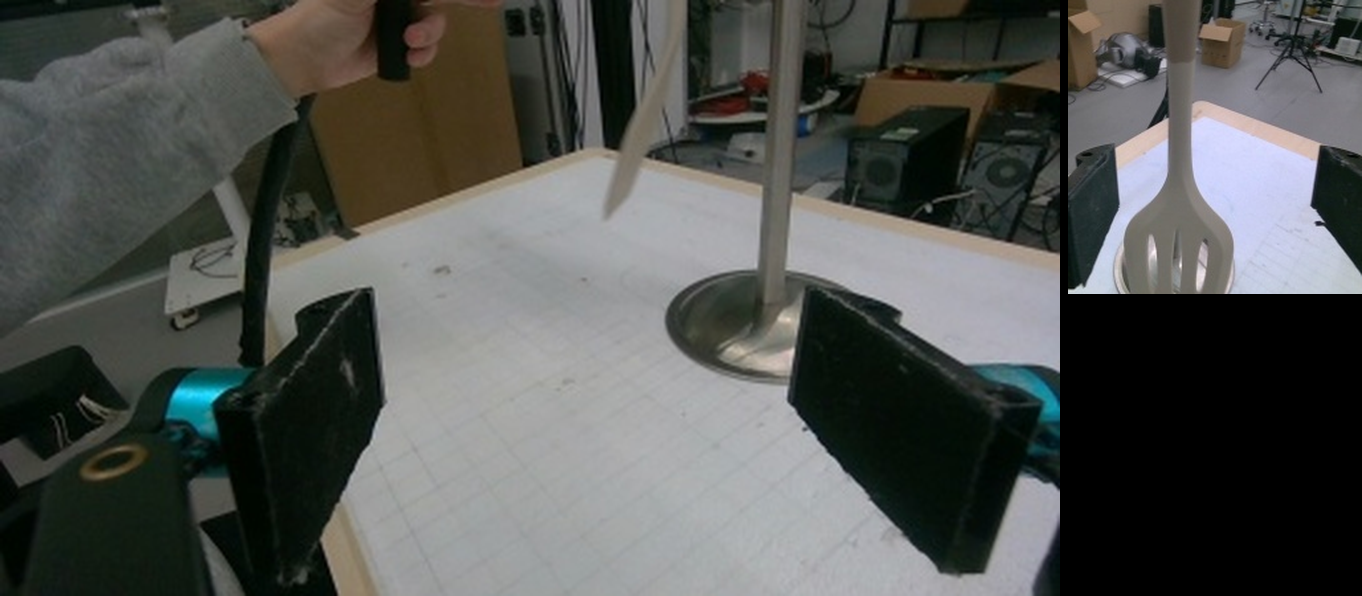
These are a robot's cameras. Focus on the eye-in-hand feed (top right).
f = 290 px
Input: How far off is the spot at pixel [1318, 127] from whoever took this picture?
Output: Roughly 2.009 m.
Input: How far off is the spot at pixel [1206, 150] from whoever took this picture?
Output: Roughly 0.561 m.
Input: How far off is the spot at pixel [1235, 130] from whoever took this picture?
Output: Roughly 0.632 m.
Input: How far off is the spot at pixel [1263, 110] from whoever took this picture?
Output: Roughly 2.137 m.
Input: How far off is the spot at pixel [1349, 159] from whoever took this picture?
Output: Roughly 0.093 m.
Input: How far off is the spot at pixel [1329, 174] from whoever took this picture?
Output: Roughly 0.097 m.
